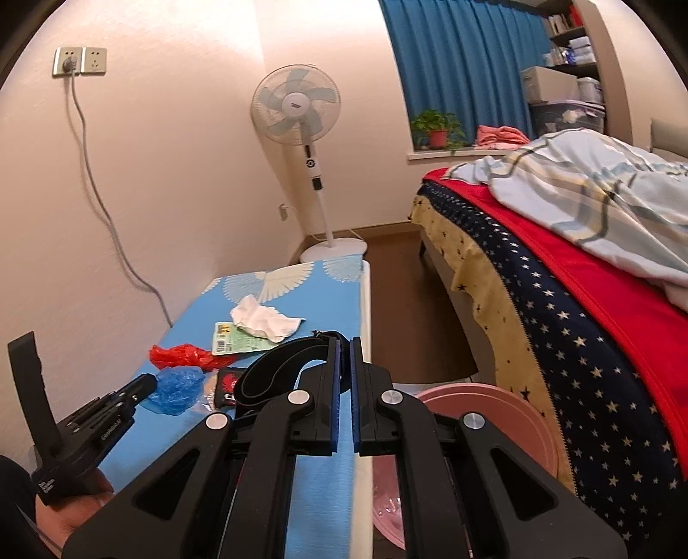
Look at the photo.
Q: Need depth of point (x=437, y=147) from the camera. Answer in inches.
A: About 62.0 in.
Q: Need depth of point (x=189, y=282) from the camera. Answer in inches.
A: About 25.0 in.
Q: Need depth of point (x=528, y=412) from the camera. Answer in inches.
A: About 10.2 in.
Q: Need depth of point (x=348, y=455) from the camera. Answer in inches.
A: About 9.4 in.
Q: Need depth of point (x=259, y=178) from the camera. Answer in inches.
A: About 44.5 in.
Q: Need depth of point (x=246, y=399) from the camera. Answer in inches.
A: About 5.2 in.
